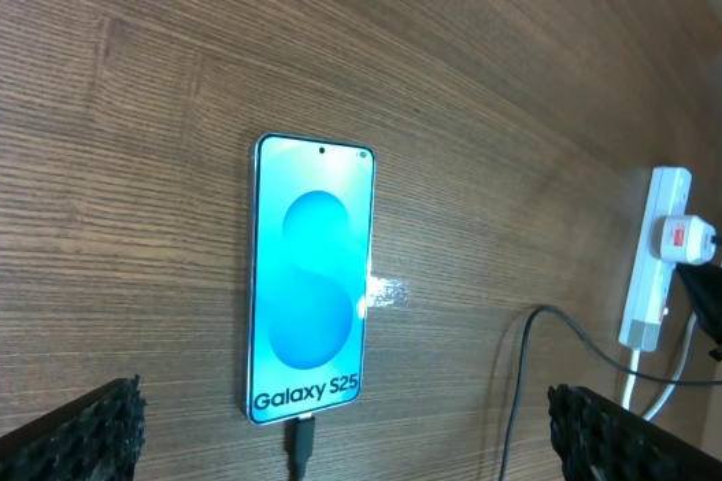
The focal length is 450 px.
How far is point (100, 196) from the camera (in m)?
0.177
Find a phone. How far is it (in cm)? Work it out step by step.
Location: (311, 171)
Edges: (303, 415), (315, 138)
Span in pixels = sqrt((315 - 303)^2 + (415 - 138)^2) = 277 px
Real span: about 14.5 cm
Depth = focal length * real span / span in pixels = 450 * 14.5 / 277 = 23.6 cm
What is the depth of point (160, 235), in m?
0.192
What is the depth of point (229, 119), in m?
0.204
